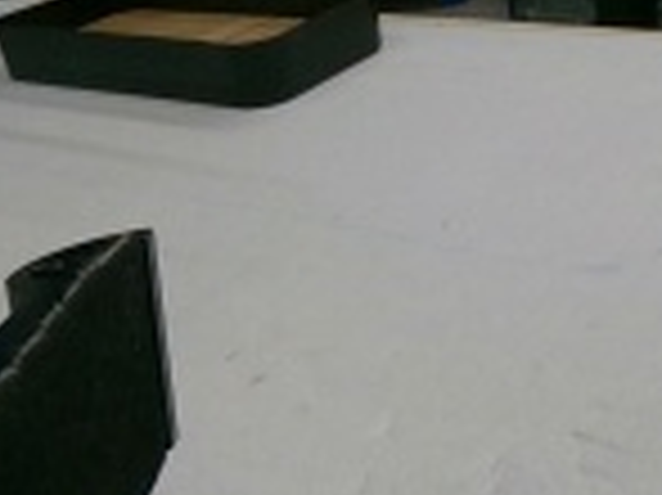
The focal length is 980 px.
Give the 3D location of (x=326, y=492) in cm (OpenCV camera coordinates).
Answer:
(0.0, 5.2, 20.9)

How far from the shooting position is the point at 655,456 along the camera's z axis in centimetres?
19.7

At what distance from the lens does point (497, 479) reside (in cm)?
20.1

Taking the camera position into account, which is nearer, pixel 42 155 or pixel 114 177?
pixel 114 177

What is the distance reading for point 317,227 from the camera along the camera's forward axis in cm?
32.2

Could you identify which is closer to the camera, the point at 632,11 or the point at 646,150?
the point at 646,150

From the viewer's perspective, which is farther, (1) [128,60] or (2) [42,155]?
(1) [128,60]

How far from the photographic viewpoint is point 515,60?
0.435 meters

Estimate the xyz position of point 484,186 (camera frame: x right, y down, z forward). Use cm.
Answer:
(5.2, -2.1, 32.7)

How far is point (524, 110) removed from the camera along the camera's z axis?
1.250ft

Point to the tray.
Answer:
(186, 42)

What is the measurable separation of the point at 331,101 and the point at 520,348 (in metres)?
0.211

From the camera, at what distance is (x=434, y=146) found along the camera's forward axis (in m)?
0.363

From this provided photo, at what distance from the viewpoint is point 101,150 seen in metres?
0.423

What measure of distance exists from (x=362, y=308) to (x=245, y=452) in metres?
0.061

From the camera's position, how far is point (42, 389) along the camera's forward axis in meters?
0.078

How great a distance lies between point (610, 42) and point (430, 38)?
3.70 inches

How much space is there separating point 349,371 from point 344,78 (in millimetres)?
233
